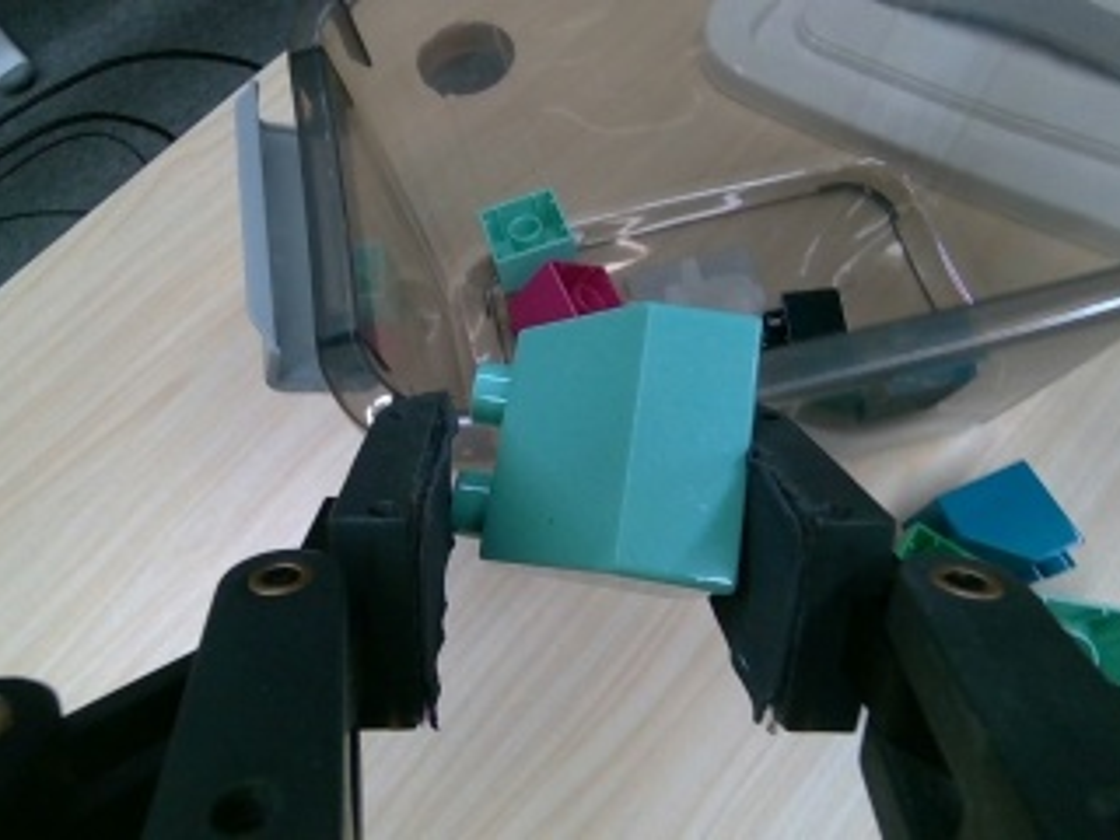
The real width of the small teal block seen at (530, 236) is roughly 3.2cm.
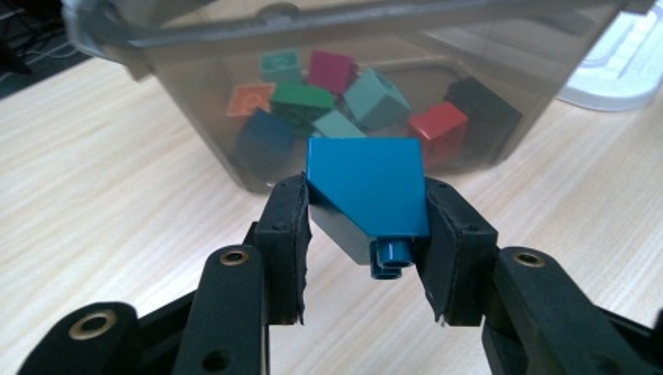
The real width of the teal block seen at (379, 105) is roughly 2.6cm.
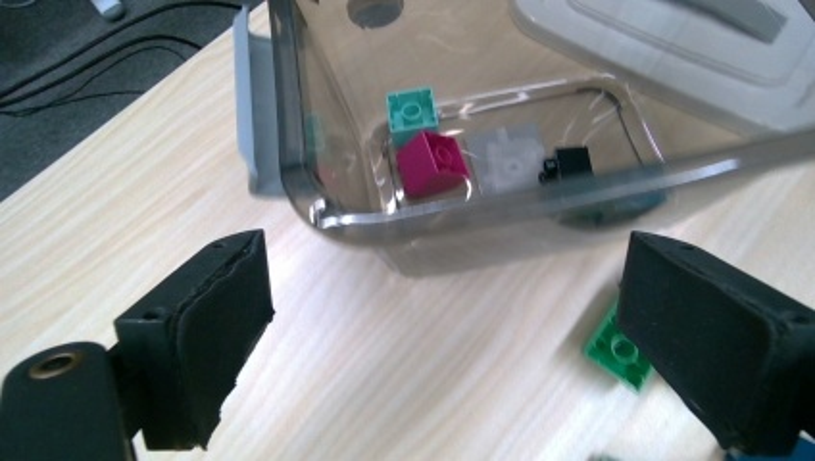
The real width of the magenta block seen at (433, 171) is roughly 4.2cm.
